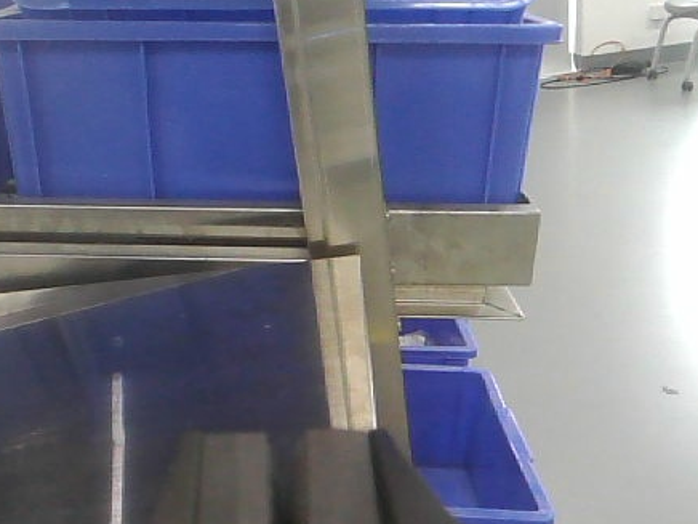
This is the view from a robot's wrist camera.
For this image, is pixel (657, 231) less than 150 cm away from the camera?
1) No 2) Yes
1
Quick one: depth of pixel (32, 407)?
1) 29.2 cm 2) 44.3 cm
2
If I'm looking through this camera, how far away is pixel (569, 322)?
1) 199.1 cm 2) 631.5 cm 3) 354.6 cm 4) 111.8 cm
1
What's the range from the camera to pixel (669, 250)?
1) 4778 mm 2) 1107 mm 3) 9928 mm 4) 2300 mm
4
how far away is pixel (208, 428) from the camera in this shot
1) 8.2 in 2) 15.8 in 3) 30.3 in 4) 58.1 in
2
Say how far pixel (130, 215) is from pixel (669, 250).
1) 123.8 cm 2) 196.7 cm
2
